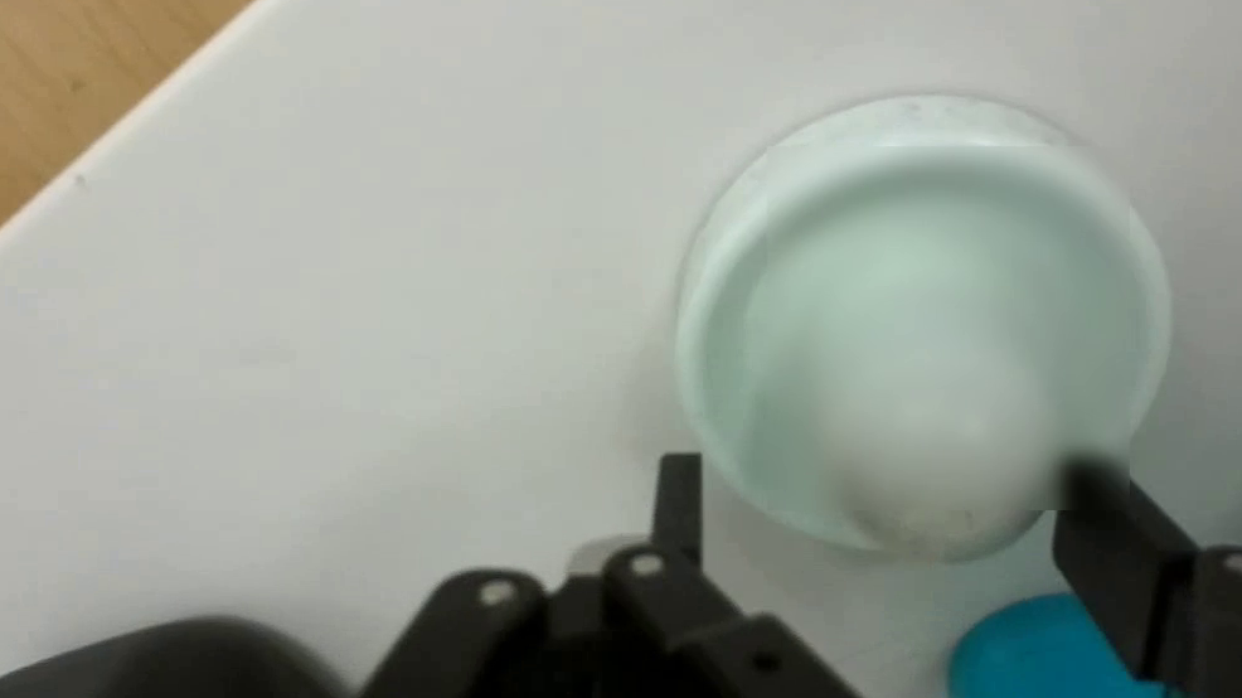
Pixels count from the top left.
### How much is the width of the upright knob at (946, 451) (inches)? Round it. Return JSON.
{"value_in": 4}

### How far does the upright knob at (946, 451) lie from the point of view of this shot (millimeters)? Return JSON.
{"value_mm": 159}

